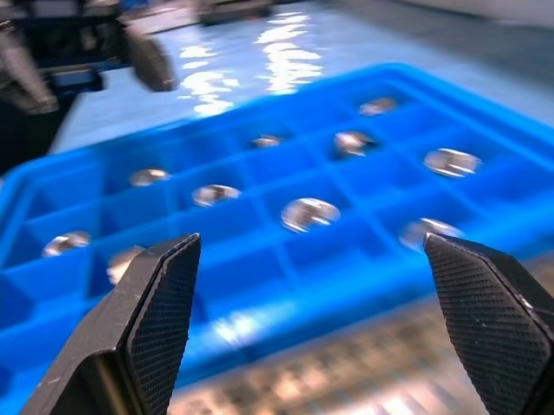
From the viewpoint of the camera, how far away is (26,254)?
0.227 meters

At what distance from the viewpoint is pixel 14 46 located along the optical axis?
0.541ft

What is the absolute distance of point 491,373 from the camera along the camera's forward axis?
7.2 cm

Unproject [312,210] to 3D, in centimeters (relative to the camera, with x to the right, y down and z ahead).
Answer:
(2.6, 0.0, 21.7)

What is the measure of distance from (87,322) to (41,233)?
220 mm

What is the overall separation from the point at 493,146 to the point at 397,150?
0.195ft

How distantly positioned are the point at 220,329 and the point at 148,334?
3.06 inches

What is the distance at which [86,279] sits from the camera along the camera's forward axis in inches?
7.45

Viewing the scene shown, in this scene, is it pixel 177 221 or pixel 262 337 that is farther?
pixel 177 221

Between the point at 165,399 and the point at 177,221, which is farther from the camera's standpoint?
the point at 177,221

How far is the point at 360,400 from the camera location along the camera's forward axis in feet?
0.520

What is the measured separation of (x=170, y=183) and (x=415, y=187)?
172mm

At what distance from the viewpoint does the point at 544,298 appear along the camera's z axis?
6.5 centimetres

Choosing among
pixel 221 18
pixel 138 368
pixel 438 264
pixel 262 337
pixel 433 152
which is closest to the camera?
pixel 138 368

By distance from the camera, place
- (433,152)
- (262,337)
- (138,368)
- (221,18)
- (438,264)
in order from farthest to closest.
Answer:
(221,18) > (433,152) > (262,337) > (438,264) > (138,368)

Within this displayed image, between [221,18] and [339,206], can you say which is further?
[221,18]

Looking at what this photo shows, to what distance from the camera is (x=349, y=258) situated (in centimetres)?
19.9

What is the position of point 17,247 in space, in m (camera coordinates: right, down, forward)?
(-0.168, 0.025, 0.223)

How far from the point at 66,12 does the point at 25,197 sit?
14.6 centimetres

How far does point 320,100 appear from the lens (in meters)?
0.306

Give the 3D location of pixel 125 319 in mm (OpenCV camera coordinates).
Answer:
(-27, 20, 62)

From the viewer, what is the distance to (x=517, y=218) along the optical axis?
15.3cm
